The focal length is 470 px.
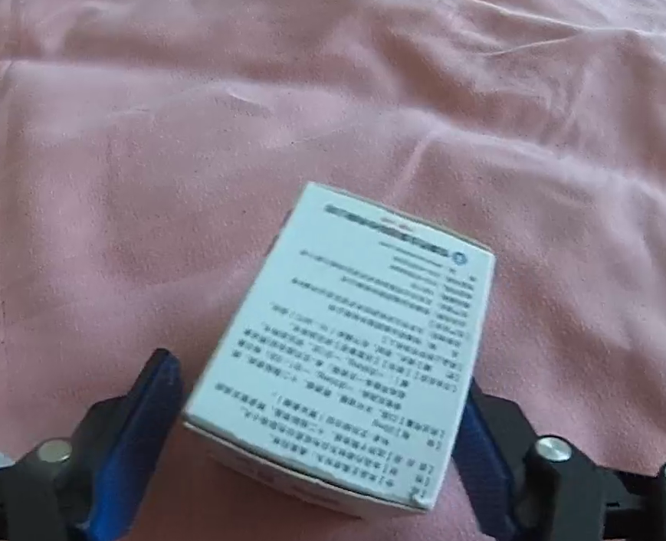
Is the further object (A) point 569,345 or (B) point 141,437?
(A) point 569,345

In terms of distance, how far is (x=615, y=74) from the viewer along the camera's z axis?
18.3 cm

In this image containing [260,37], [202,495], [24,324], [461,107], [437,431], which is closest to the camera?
[437,431]

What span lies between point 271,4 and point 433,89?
10.1 centimetres

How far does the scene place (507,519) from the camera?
6.7 centimetres

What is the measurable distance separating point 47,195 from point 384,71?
0.473 feet

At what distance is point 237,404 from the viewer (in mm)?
70

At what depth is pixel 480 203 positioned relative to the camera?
15.0 cm

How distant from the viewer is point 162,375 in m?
0.098

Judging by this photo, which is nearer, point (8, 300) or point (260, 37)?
point (8, 300)

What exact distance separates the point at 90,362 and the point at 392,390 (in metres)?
0.089

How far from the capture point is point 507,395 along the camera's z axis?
0.395 feet

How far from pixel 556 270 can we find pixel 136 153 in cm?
15.3

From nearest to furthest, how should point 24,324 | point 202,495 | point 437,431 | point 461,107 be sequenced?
point 437,431, point 202,495, point 24,324, point 461,107

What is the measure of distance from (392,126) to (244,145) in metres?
0.055

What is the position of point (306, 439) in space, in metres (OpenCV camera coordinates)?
(-0.004, 0.026, 0.070)

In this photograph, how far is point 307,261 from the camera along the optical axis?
0.084 m

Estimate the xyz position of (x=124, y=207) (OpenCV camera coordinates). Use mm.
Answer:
(-71, -21, 148)

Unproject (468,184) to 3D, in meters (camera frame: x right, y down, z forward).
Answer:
(0.046, -0.029, 0.154)

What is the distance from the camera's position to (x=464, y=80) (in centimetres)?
18.0

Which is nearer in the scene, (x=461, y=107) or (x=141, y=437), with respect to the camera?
(x=141, y=437)

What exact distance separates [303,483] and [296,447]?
0.011 m

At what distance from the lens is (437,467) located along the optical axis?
2.82 inches
